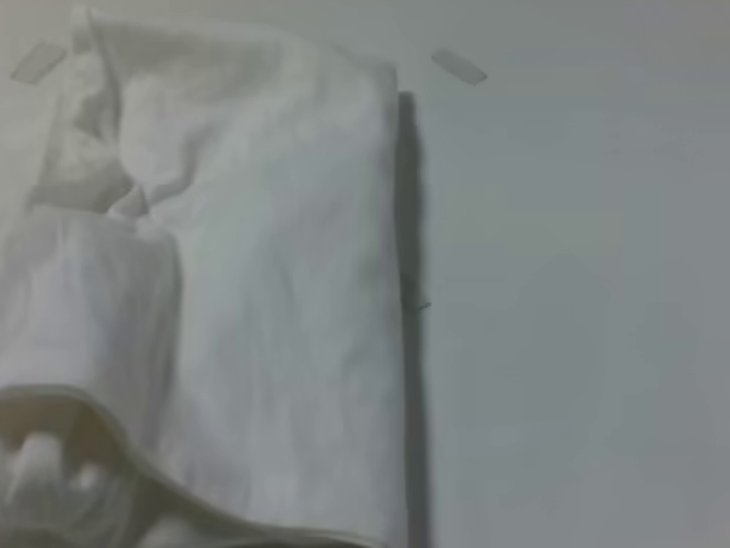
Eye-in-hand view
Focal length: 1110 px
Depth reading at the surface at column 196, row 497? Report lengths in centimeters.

35.6 centimeters

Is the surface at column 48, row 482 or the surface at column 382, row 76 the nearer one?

the surface at column 48, row 482

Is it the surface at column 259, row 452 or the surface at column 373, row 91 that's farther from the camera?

the surface at column 373, row 91

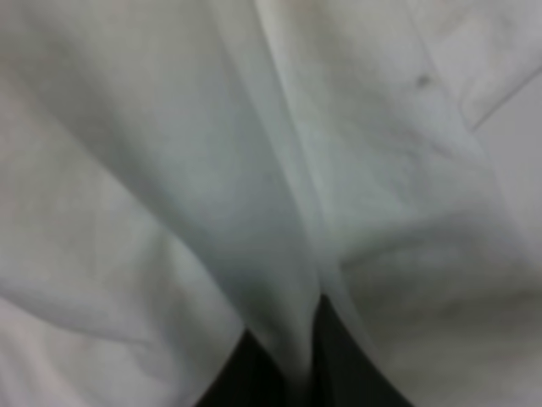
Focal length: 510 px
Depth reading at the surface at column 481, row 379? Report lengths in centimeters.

11.1 centimeters

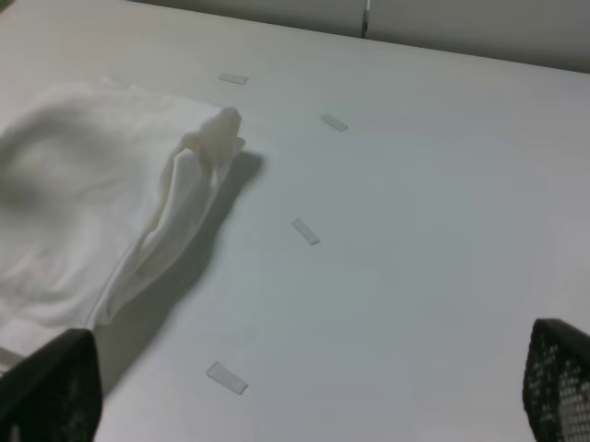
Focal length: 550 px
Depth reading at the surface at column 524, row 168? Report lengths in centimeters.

50.3 centimeters

